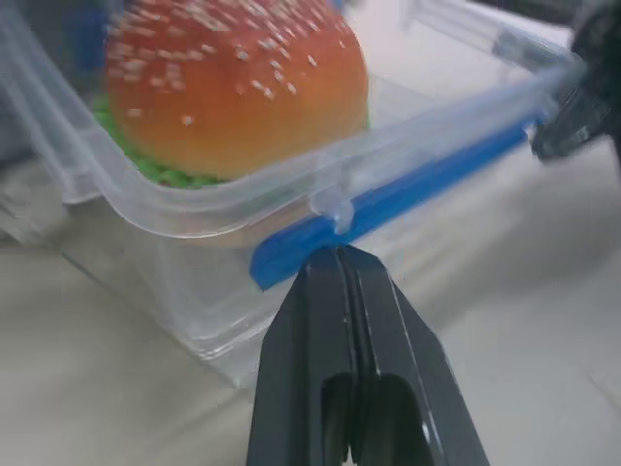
Prompt: Roughly how far is the surface at (52, 252) from the surface at (137, 315) in the actual scene? I need it in m. A rough figure will do. Leave out the unit.
Response: 0.05

Prompt: Roughly how far is the surface at (252, 267) from the surface at (417, 248) in the actual scene? I need it in m. A rough figure will do. Leave out the unit.
Response: 0.14

Prompt: Roughly how far is the surface at (564, 396) from the surface at (518, 236) in the actual scene? I need it in m. A rough figure will do. Leave out the unit.
Response: 0.09

Prompt: How far does the surface at (518, 236) lie from the point of view of this shot? I need it in m. A rough figure will do. Leave out the unit.
Response: 0.22

Prompt: Check whether the surface at (564, 396) lies at a greater depth than the surface at (417, 248).
Response: No.

Prompt: Which one is more in the foreground, the surface at (252, 267) or the surface at (52, 252)?
Response: surface at (252, 267)

Prompt: Camera distance of the surface at (137, 315)? I need it in m. A rough figure will do. Leave out the unit.
Response: 0.16

